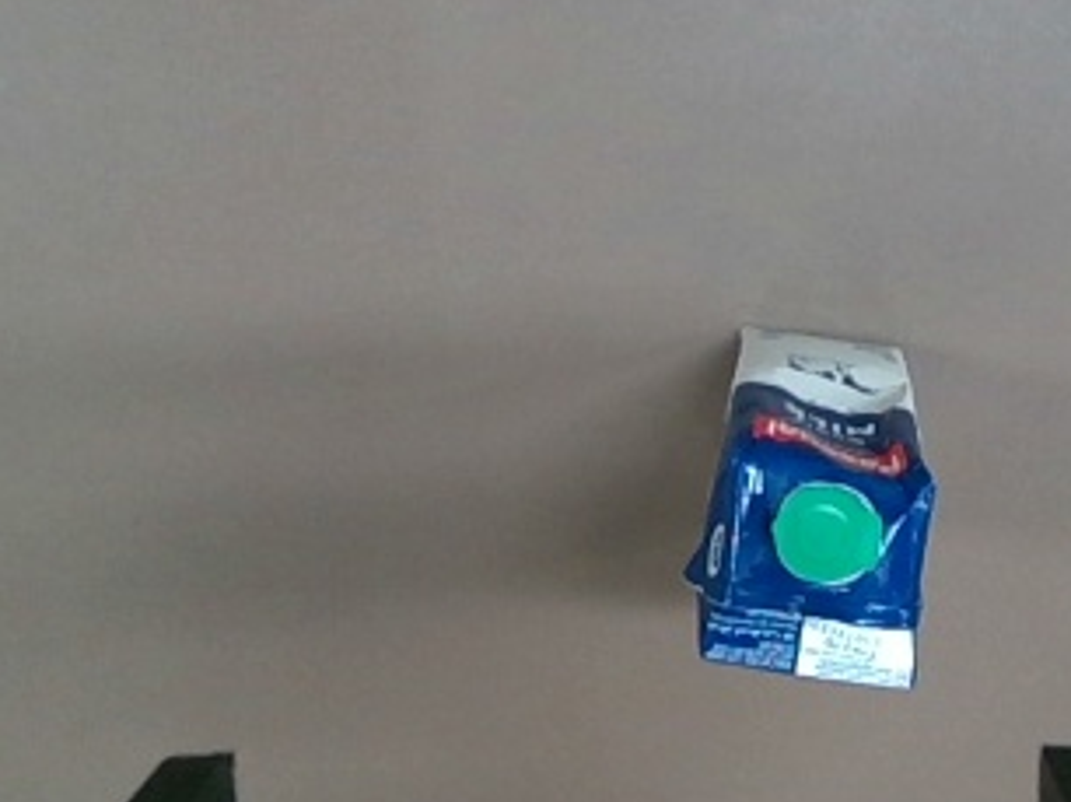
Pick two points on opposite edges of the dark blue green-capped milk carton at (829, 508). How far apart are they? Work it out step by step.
True size ≈ 7.3 cm
Edge pixels: (711, 493), (930, 522)
Size in the image = √((930 − 711)² + (522 − 493)²) = 221 px
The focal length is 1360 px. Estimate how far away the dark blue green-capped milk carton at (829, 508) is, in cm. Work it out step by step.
Depth = focal length × true size ÷ size in the image = 1360 × 7.3 ÷ 221 = 44.9 cm
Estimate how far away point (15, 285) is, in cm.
63.7
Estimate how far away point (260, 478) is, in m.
0.65
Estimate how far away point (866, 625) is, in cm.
43.8
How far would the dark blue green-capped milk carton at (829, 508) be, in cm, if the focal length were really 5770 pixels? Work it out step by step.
Depth = focal length × true size ÷ size in the image = 5770 × 7.3 ÷ 221 = 190.6 cm
